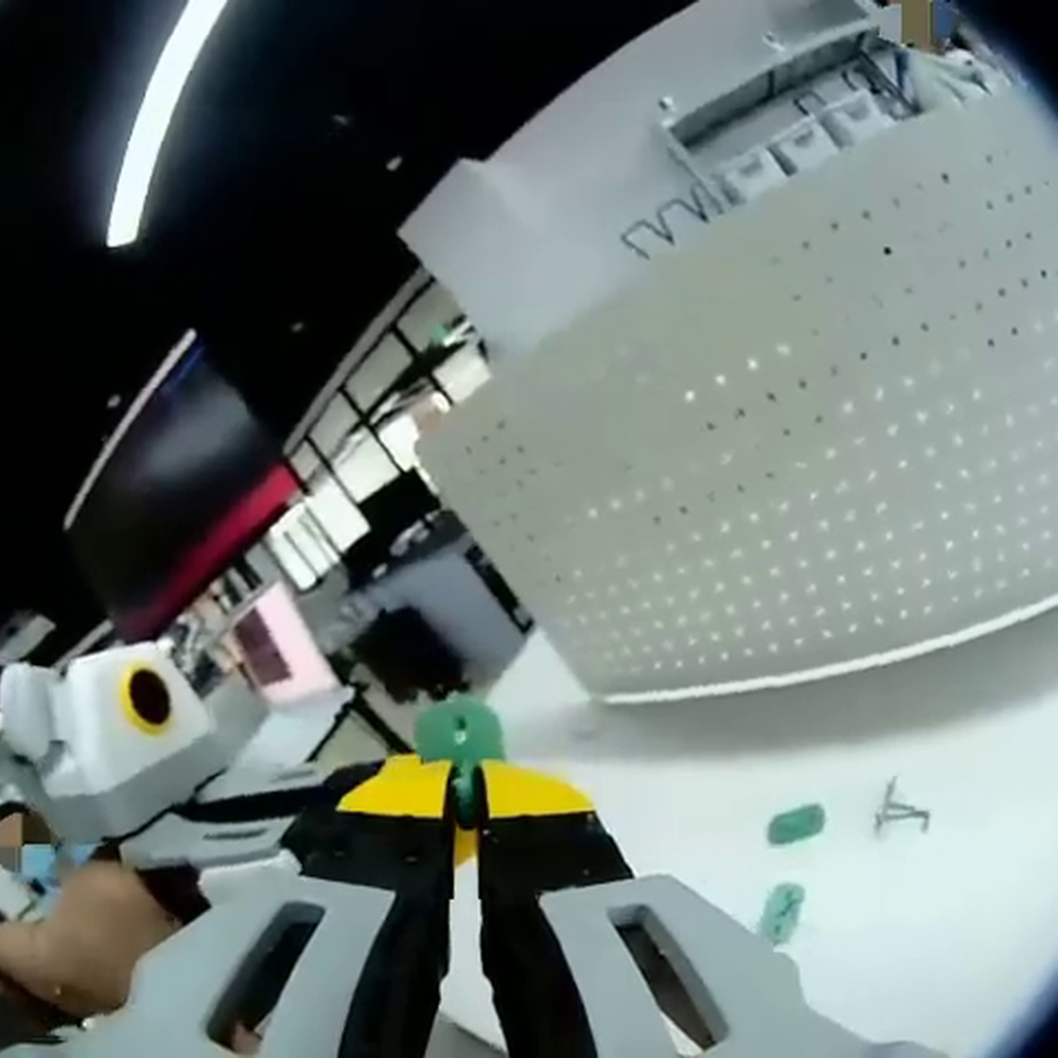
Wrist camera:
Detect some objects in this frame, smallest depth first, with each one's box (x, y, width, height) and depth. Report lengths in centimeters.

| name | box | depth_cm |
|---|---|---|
| large black television | [64, 333, 234, 308] | 66.9 |
| large black television | [357, 469, 84, 78] | 314.9 |

